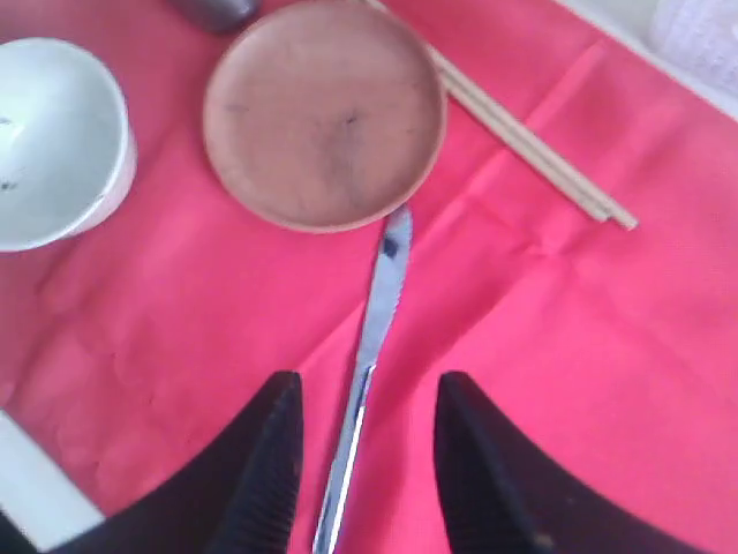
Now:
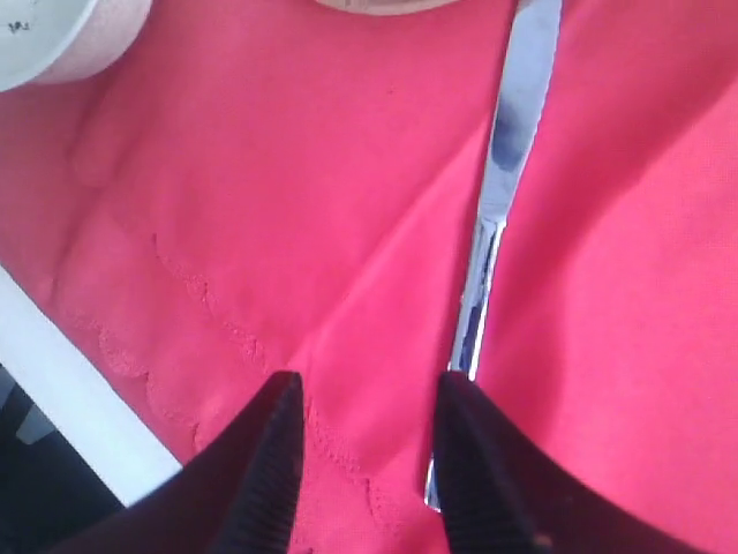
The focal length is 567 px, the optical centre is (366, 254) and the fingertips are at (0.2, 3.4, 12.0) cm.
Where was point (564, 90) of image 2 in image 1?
[411, 289]
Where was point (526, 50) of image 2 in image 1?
[389, 263]
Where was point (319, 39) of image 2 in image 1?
[254, 236]
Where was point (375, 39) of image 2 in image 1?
[292, 244]
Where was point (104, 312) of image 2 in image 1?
[61, 413]
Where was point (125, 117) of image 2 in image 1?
[94, 267]
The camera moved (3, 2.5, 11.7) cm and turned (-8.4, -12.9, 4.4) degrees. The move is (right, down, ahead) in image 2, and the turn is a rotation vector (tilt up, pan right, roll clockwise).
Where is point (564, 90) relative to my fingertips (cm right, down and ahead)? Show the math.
In image 1: (411, 289)
Lens distortion: small
Corrected for the turn = (411, 289) rotated by (8.4, 12.9, -4.4) degrees = (544, 196)
Shift in y = 196 - 90 = 106 px
Pixels from centre = 196 - 254 = -58 px
Depth = (focal length × move down - pixels from centre × move ahead) / shift = (567 × 2.5 - (-58) × 11.7) / 106 = (1417.5 - (-678.6)) / 106 = 2096.1 / 106 = 19.8 cm
Right of the camera = (x - centre x) × depth / focal length = (564 - 366) × 19.8 / 567 = 6.9 cm
Down from the camera = (y - centre y) × depth / focal length = (90 - 254) × 19.8 / 567 = -5.7 cm
From the fingertips = (right, down, depth) - fingertips = (6.9, -5.7, 19.8) - (0.2, 3.4, 12.0) = (6.7, -9.1, 7.8) cm
Between the fingers? no
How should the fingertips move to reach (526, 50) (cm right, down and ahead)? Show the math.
In image 1: (389, 263)
Lens distortion: small
Corrected for the turn = (389, 263) rotated by (8.4, 12.9, -4.4) degrees = (519, 171)
Shift in y = 171 - 50 = 121 px
Pixels from centre = 171 - 254 = -83 px
Depth = (focal length × move down - pixels from centre × move ahead) / shift = (567 × 2.5 - (-83) × 11.7) / 121 = (1417.5 - (-971.1)) / 121 = 2388.6 / 121 = 19.7 cm
Right of the camera = (x - centre x) × depth / focal length = (526 - 366) × 19.7 / 567 = 5.6 cm
Down from the camera = (y - centre y) × depth / focal length = (50 - 254) × 19.7 / 567 = -7.1 cm
From the fingertips = (right, down, depth) - fingertips = (5.6, -7.1, 19.7) - (0.2, 3.4, 12.0) = (5.4, -10.5, 7.7) cm
Between the fingers? no
